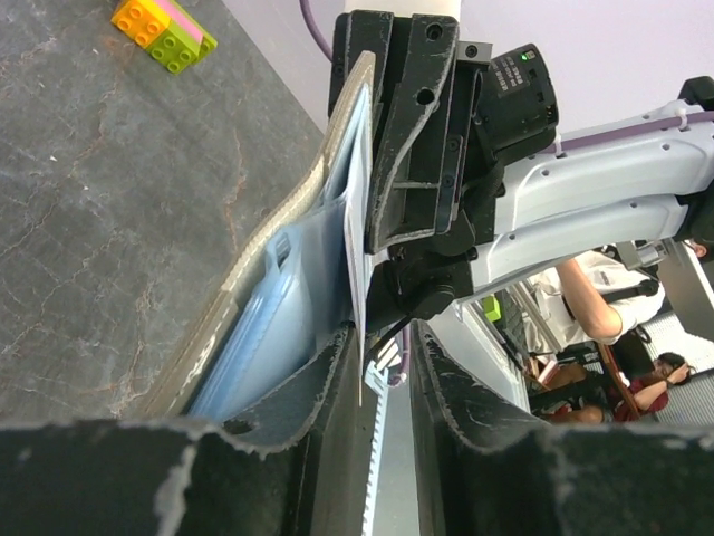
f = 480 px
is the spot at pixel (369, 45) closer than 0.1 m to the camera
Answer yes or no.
no
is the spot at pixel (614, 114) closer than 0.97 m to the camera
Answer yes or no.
yes
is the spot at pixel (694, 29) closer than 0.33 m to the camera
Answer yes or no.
no
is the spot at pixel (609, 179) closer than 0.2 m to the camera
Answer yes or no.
no
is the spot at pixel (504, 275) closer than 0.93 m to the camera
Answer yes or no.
yes
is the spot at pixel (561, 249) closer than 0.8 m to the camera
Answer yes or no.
yes
